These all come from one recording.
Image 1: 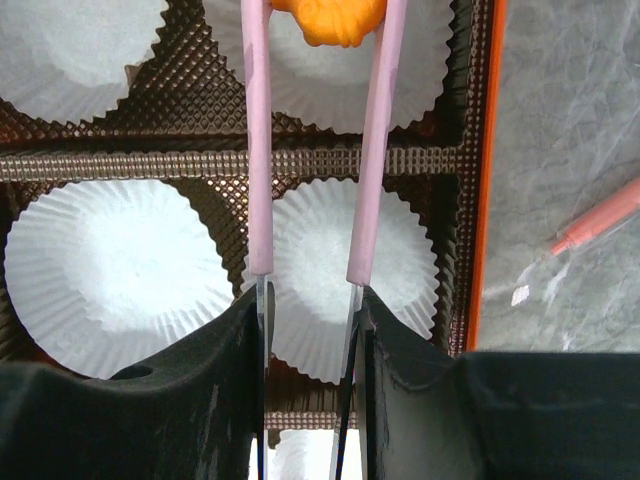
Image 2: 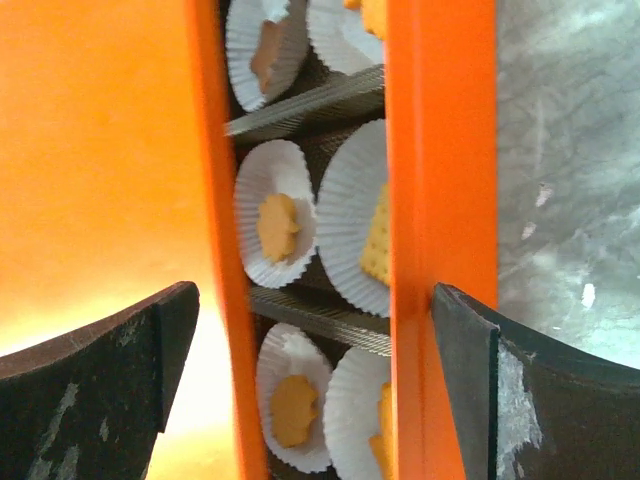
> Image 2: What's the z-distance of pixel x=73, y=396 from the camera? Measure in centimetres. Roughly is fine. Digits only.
8
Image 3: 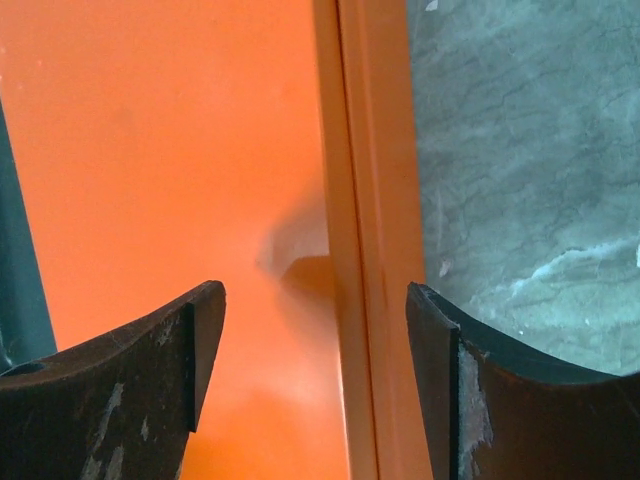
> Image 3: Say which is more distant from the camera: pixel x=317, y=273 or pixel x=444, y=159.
pixel x=444, y=159
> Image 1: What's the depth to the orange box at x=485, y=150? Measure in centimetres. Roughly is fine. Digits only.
14
